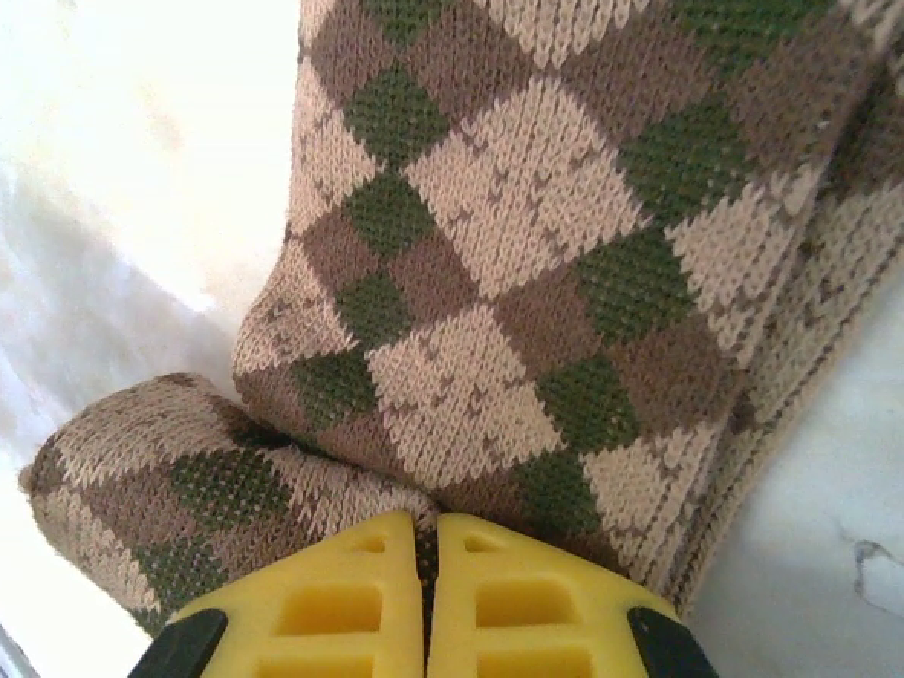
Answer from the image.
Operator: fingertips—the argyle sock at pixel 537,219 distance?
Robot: Around 5.3 centimeters to the argyle sock at pixel 537,219.
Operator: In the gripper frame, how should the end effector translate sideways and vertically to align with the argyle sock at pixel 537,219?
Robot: To center the argyle sock at pixel 537,219 on the tool axis, the gripper moves 1.5 centimeters right and 5.0 centimeters up.
